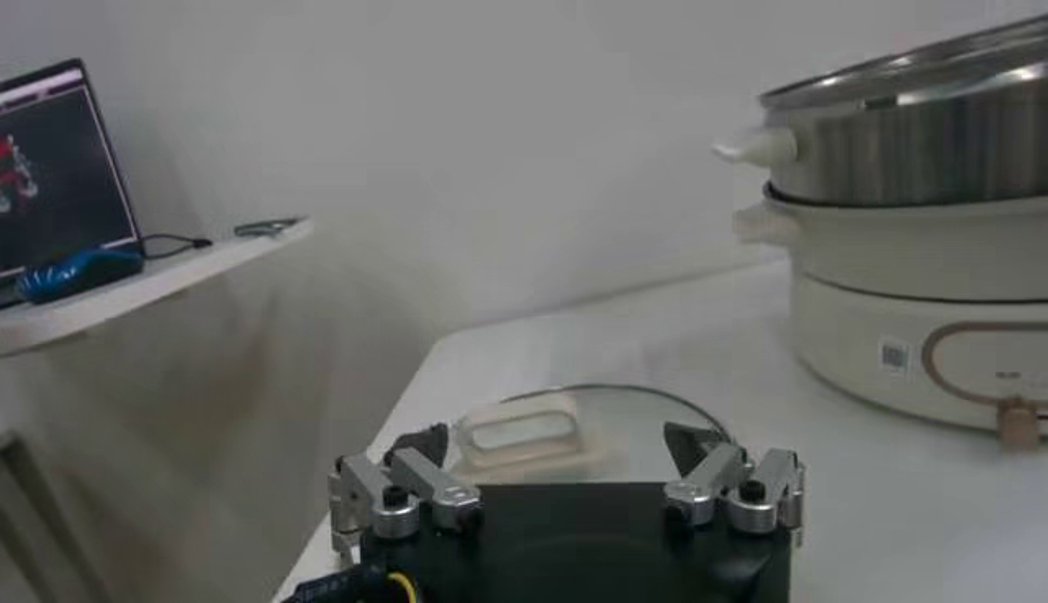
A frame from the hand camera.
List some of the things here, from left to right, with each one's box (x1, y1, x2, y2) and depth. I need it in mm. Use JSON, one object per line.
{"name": "laptop", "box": [0, 59, 141, 306], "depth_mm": 705}
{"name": "blue computer mouse", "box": [16, 249, 144, 303], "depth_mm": 446}
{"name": "small black device", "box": [234, 216, 305, 238], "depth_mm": 584}
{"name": "white electric cooker", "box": [716, 18, 1048, 447], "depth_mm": 297}
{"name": "stainless steel steamer pot", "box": [716, 16, 1048, 208], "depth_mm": 266}

